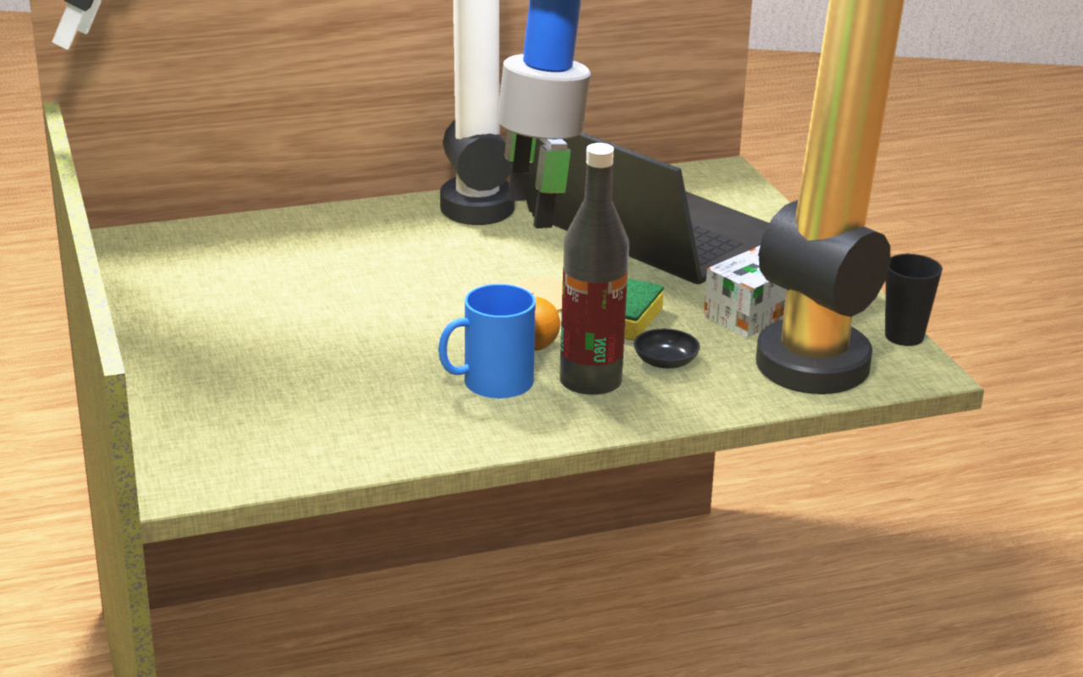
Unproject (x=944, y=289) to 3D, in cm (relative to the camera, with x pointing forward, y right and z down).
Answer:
(393.3, 87.2, -10.5)

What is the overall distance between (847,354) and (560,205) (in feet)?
1.695

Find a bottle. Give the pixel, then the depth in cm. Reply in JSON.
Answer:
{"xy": [594, 285], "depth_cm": 209.5}

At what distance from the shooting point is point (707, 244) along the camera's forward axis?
8.210 ft

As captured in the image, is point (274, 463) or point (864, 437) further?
point (864, 437)

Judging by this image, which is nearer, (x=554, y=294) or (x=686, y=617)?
(x=554, y=294)

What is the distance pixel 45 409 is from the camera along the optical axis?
342.3 centimetres

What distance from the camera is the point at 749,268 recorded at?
90.93 inches

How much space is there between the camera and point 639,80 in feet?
8.936

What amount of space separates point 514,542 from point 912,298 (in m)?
1.040

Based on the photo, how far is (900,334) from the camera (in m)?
2.280

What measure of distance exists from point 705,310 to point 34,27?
0.960 metres

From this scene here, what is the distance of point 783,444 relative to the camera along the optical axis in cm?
337.1

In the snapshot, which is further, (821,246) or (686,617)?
(686,617)

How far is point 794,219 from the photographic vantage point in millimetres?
2146

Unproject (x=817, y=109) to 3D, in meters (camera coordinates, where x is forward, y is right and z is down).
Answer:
(2.068, 0.314, -0.260)

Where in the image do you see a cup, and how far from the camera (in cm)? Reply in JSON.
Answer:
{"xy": [909, 297], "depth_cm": 224.6}

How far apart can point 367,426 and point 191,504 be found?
239mm

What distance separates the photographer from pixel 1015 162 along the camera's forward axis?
455.1 centimetres
